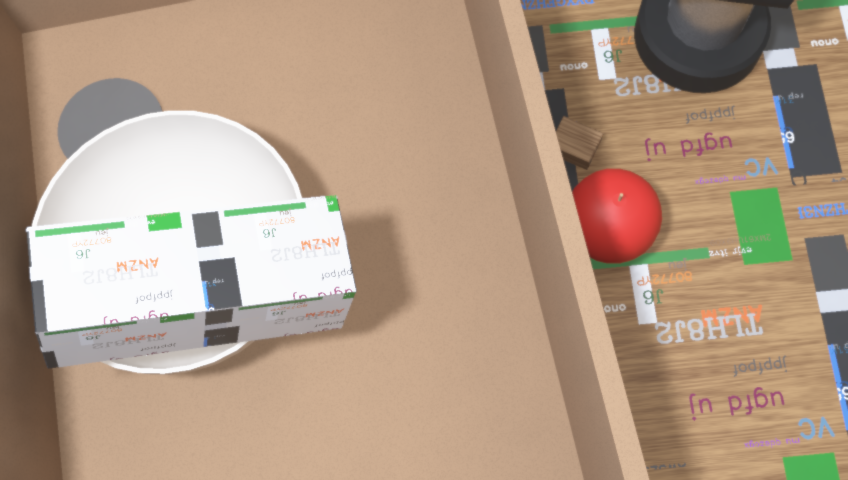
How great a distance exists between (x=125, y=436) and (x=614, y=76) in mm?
479

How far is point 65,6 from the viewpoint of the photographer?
0.90 metres

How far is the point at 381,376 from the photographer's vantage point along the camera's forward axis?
2.680ft

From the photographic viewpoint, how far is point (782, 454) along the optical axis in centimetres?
79.2

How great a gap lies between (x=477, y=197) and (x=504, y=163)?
36mm

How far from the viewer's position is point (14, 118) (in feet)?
2.81

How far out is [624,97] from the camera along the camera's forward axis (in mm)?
890

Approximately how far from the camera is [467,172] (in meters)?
0.87

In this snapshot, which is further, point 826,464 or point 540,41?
point 540,41

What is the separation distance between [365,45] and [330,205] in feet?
0.80

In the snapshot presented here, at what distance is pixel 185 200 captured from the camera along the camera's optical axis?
0.86 m

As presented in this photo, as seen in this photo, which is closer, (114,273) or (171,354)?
(114,273)

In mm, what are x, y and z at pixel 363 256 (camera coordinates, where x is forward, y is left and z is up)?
(849, 47, -13)

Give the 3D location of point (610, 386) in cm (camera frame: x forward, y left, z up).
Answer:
(64.1, -11.0, -8.6)

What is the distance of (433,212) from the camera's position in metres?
0.86

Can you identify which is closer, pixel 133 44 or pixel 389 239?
pixel 389 239

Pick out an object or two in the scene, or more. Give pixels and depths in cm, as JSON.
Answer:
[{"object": "box", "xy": [188, 279], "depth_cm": 67.1}]

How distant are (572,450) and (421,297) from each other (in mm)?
161
